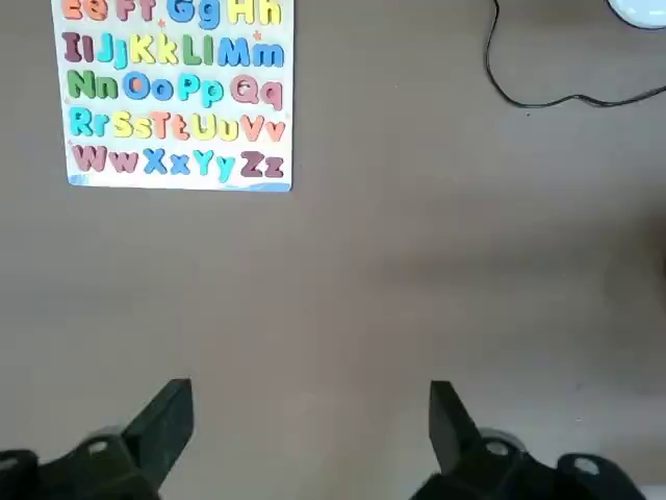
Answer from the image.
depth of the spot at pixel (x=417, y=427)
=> 0.610m
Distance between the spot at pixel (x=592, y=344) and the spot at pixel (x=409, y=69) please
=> 0.461m
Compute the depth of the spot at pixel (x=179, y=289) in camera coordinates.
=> 0.568m
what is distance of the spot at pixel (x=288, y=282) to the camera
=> 0.564m
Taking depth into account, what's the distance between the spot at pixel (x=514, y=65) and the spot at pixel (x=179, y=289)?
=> 0.530m
